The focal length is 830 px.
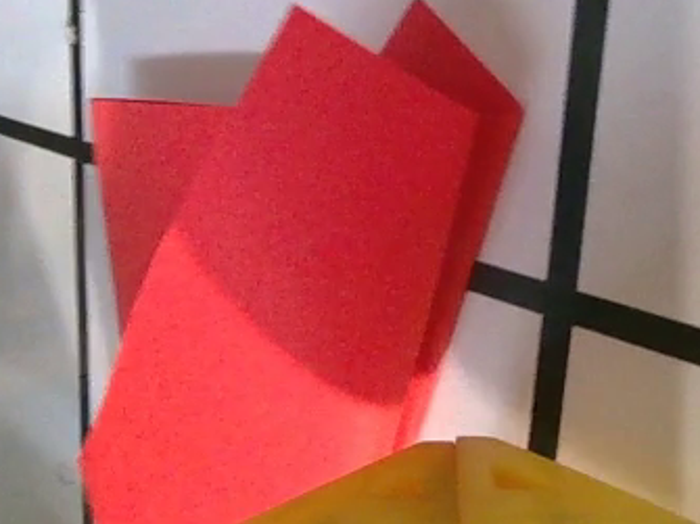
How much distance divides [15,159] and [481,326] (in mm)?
114

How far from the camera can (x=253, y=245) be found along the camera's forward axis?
10.0cm

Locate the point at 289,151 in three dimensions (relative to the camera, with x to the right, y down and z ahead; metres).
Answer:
(-0.007, -0.013, 0.094)

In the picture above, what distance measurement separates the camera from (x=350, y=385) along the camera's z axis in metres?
0.102

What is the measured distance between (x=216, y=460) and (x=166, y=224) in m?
0.038

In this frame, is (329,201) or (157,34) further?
(157,34)

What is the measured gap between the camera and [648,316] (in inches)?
3.26

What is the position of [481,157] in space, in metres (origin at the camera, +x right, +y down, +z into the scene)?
(0.015, -0.012, 0.092)

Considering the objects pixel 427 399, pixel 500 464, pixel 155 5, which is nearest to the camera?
pixel 500 464

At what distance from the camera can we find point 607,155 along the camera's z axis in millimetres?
82

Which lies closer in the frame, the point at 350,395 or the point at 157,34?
the point at 350,395

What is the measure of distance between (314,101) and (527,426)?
4.5cm

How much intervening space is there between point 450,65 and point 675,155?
0.093 ft

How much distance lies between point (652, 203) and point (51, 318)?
0.130 metres

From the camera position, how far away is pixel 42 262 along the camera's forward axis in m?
0.171

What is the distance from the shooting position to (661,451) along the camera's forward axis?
0.085m

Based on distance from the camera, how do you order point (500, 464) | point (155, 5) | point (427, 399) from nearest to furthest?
point (500, 464), point (427, 399), point (155, 5)

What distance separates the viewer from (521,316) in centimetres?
9.4

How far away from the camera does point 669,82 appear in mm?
76

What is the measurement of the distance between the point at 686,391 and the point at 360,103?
0.045m

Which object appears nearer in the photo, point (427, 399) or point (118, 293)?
point (427, 399)

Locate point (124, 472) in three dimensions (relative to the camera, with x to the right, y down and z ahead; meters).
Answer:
(-0.033, 0.031, 0.130)

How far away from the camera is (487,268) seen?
96 mm
